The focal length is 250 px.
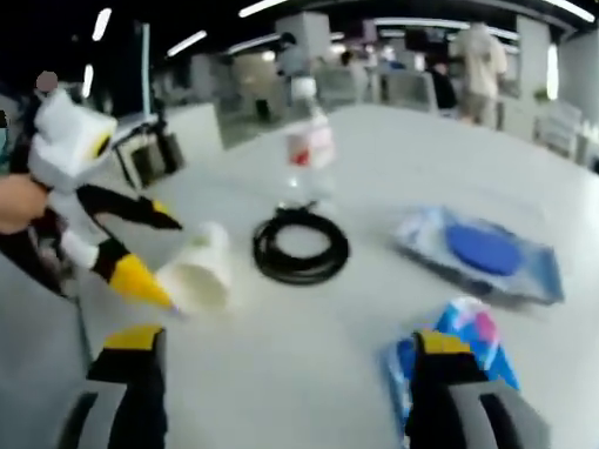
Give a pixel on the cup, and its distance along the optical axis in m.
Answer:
(200, 273), 0.199 m

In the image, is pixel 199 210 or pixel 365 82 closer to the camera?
pixel 199 210

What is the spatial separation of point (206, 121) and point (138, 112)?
1526 millimetres

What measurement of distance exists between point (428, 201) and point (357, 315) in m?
0.227

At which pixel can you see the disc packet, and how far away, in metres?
(480, 253), 0.223 metres

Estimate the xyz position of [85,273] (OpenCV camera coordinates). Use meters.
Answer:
(-0.327, 0.076, 0.272)

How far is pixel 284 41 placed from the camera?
2864mm

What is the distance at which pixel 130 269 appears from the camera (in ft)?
0.494

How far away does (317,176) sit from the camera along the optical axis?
32.8 centimetres

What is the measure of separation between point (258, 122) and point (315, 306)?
450.3 cm

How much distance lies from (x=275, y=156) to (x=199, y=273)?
1.292 feet

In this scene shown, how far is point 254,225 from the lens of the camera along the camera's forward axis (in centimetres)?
33.4

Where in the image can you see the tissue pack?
[468, 320]

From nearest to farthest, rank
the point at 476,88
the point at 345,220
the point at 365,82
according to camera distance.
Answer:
1. the point at 345,220
2. the point at 476,88
3. the point at 365,82

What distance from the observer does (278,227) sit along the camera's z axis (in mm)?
308

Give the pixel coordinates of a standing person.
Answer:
(480, 55)

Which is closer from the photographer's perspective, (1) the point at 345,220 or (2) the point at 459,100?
(1) the point at 345,220

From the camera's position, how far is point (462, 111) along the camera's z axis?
195.8cm

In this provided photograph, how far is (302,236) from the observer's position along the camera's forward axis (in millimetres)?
303

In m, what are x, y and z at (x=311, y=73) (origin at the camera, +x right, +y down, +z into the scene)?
(0.188, -1.984, 2.857)

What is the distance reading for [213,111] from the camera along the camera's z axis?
1846 mm

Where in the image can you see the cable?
(301, 249)

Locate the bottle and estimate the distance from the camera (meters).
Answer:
[308,155], 0.307 meters
